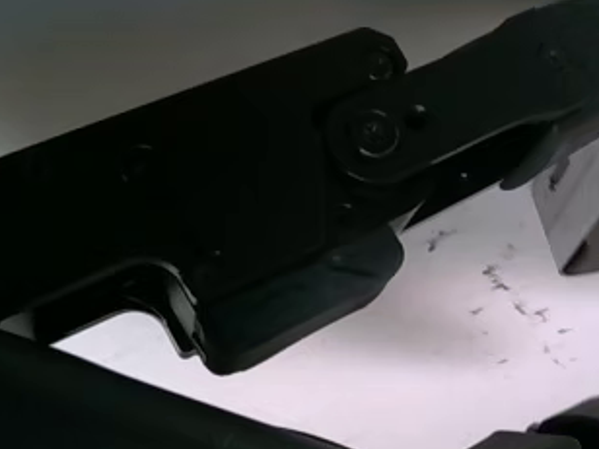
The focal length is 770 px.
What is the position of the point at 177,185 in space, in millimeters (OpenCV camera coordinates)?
(-12, -4, 82)

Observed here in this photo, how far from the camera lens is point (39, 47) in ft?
0.401

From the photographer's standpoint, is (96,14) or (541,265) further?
(541,265)

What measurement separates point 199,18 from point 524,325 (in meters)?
0.178

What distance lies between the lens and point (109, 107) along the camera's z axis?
0.445ft

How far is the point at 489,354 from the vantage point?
0.909ft

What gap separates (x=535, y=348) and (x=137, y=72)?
0.207 meters

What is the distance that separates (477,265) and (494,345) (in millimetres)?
72

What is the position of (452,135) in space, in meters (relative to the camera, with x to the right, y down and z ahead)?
(0.018, -0.010, 0.089)

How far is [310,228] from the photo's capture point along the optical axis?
0.278 ft

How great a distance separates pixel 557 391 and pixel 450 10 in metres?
0.267

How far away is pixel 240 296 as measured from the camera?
0.081 metres

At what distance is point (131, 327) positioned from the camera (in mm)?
192

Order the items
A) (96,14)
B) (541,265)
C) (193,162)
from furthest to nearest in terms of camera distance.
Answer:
(541,265)
(96,14)
(193,162)

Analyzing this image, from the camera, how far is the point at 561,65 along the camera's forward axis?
0.095 metres

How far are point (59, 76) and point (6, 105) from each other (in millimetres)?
10

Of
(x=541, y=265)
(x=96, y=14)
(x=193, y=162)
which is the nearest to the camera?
(x=193, y=162)

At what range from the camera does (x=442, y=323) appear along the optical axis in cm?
24.1

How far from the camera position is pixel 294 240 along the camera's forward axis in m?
0.084

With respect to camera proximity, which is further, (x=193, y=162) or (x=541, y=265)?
(x=541, y=265)

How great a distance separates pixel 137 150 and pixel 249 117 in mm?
12

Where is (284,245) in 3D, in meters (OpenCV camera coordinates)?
(-0.001, 0.002, 0.083)

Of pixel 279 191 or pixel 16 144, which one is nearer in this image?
pixel 279 191
